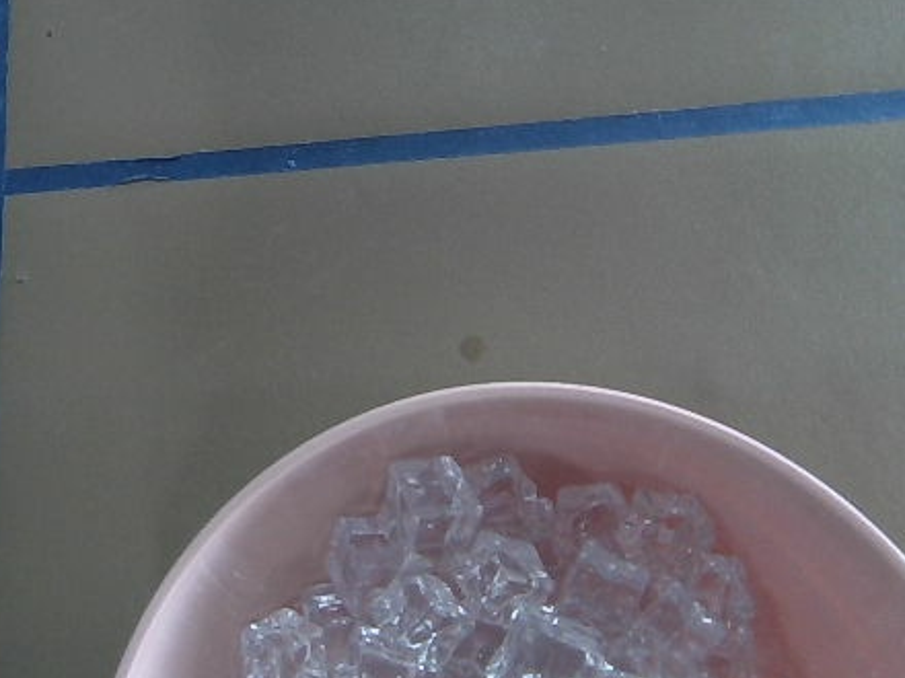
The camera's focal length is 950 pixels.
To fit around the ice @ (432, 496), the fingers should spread 2.3 centimeters.
